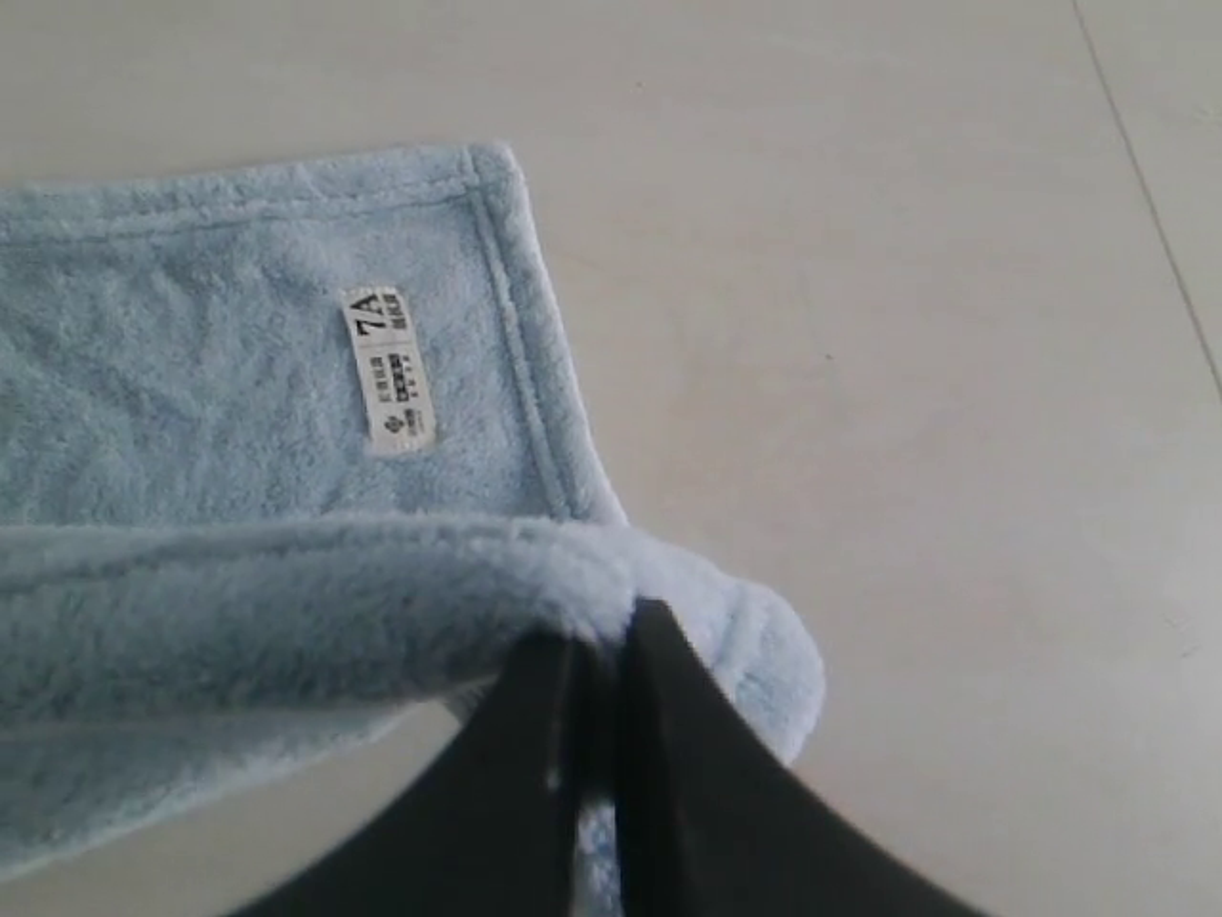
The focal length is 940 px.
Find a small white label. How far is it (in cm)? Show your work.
Pixel: (379, 329)
Edges: (359, 375), (420, 363)
Size in pixels = √((420 − 359)² + (375 − 363)²) = 62 px
Physical size ≈ 2.0 cm
Depth = focal length × physical size / size in pixels = 940 × 2.0 / 62 = 30.3 cm
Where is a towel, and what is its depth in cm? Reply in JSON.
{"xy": [302, 478], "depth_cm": 28.3}
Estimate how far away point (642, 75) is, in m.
0.40
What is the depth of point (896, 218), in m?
0.41
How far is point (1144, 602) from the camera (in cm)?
36.1
